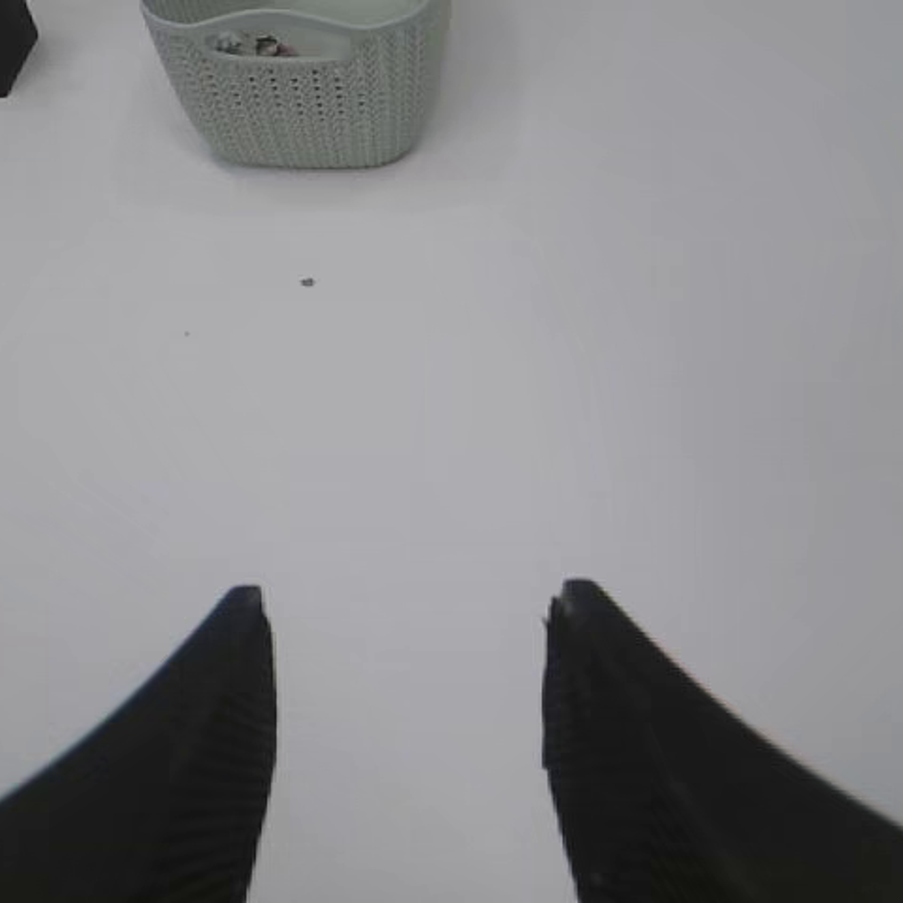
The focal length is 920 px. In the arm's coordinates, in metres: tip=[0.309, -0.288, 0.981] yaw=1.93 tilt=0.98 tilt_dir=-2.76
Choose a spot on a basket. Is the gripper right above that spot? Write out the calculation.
Basket: pixel (301, 78)
Going straight down, the gripper lands at: (419, 836)
Gap right in the picture ≈ -0.048 m
Gap up in the picture ≈ 0.338 m
Picture right, in the arm's axes = (cos(yaw), sin(yaw)) = (cos(1.93), sin(1.93)) = (-0.352, 0.936)
Picture up, in the arm's axes = (-sin(yaw), cos(yaw)) = (-0.936, -0.352)
Move = gap right × picture right + gap up × picture up = -0.048 × (-0.352, 0.936) + 0.338 × (-0.936, -0.352) = (-0.299, -0.164) m
Target = tip + move = (0.309, -0.288) + (-0.299, -0.164) = (0.010, -0.452) m
Length of the move = √((-0.299)² + (-0.164)²) = 0.341 m
Lined up (within 0.02 m)? 0.341 ≥ 0.02, so no
